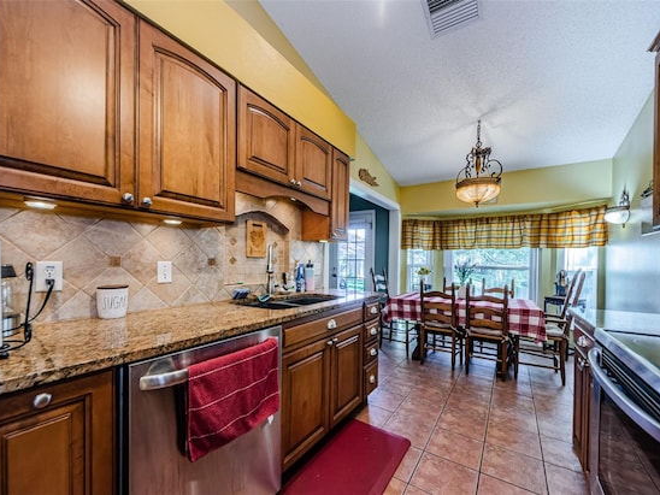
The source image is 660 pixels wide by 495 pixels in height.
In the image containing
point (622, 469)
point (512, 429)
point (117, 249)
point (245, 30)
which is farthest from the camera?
point (512, 429)

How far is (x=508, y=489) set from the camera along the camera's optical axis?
58.0 inches

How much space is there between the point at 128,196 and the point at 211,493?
1194mm

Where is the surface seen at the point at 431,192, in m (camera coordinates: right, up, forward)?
(1.61, 0.88, 4.39)

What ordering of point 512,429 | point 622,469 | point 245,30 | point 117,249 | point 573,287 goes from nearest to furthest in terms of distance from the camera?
point 622,469, point 117,249, point 245,30, point 512,429, point 573,287

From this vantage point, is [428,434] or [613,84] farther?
[613,84]

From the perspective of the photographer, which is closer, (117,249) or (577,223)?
(117,249)

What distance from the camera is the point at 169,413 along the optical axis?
0.95 metres

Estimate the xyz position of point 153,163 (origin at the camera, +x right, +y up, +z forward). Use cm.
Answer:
(-75, 36, 120)

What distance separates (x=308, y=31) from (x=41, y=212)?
2.17m

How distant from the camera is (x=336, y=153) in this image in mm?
2423

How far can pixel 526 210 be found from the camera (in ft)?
13.6

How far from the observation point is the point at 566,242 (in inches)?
149

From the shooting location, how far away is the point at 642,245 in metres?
2.37

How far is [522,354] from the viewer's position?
3.52 meters

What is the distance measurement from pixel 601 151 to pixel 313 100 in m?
3.42

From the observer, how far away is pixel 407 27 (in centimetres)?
207

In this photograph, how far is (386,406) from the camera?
7.52 ft

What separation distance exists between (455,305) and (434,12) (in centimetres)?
260

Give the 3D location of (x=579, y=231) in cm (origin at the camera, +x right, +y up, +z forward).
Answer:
(334, 21, 369)

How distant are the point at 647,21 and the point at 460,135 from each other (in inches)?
60.1

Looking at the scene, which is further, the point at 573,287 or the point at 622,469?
the point at 573,287

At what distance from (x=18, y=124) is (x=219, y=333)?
918mm
